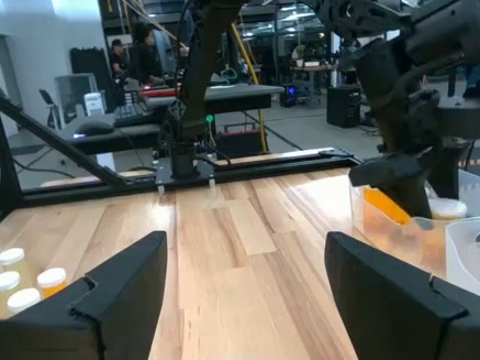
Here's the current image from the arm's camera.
1. Say the move that gets the fingers lined up with the white round cap near (52, 276). Reply in plain English.
To face the white round cap near (52, 276) head-on, the hand should translate 18.0 cm left and 15.9 cm down.
2. Along the line the hand is pointing, how far ahead of the fingertips does the white round cap near (52, 276) lie? Reply in plain English.
The along-axis distance from the fingertips to the white round cap near (52, 276) works out to 20.6 cm.
